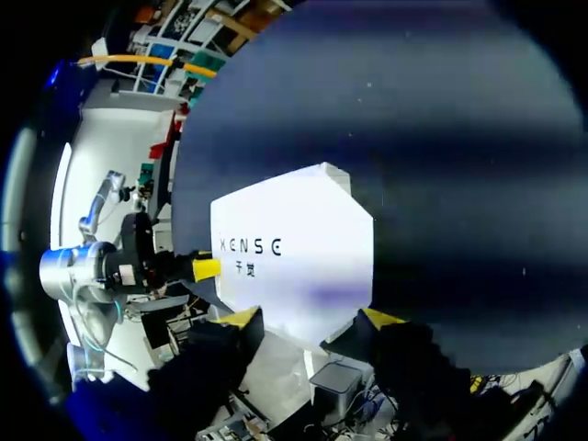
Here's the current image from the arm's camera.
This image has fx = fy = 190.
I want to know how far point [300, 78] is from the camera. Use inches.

8.0 inches

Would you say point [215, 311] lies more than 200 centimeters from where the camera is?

No

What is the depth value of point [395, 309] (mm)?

145 millimeters

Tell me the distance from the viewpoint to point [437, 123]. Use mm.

113 millimeters

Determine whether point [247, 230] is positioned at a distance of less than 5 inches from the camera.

No

